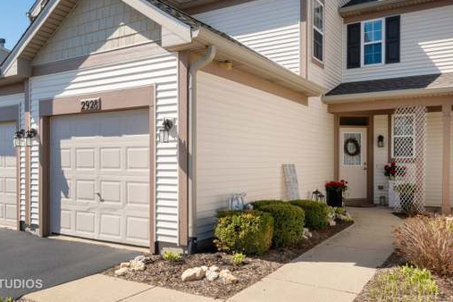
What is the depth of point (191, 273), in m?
5.008
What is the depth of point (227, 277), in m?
4.961
